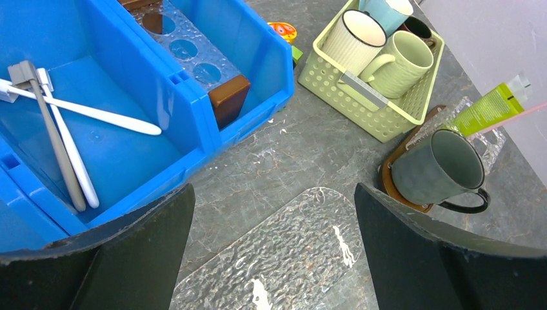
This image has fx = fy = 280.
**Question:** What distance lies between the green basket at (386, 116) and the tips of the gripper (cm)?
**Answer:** 34.8 cm

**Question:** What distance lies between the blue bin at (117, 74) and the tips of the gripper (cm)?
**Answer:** 30.7 cm

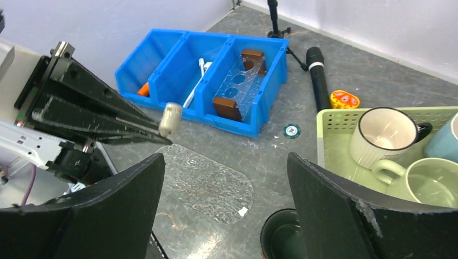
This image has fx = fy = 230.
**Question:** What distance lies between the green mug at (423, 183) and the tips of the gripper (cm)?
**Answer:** 44.7 cm

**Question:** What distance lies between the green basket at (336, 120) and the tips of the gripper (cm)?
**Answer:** 39.7 cm

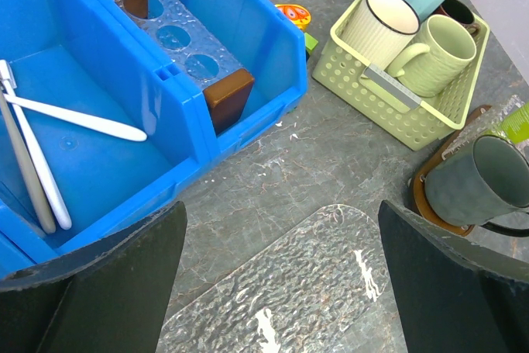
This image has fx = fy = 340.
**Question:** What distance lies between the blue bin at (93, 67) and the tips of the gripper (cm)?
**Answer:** 30.8 cm

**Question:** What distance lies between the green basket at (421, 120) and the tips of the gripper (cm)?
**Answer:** 34.7 cm

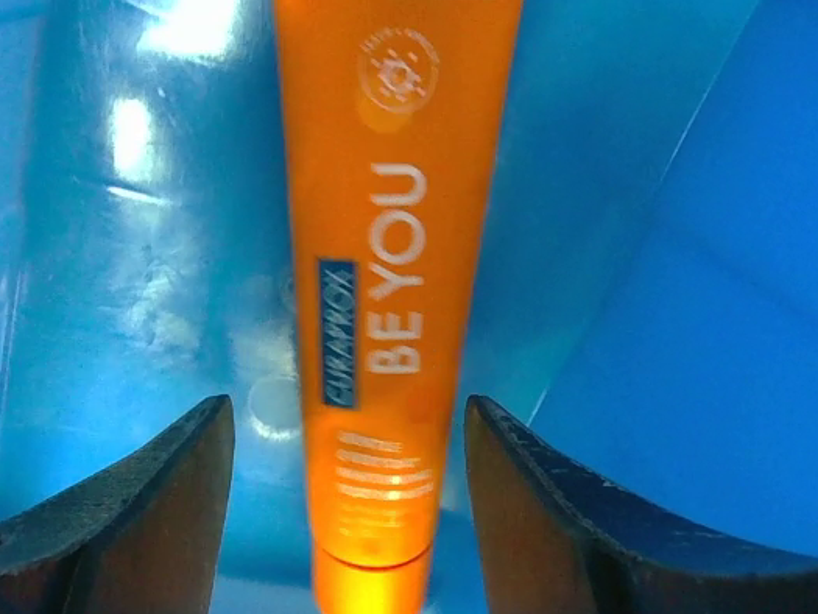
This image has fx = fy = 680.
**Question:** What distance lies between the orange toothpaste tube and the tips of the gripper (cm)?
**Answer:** 8.4 cm

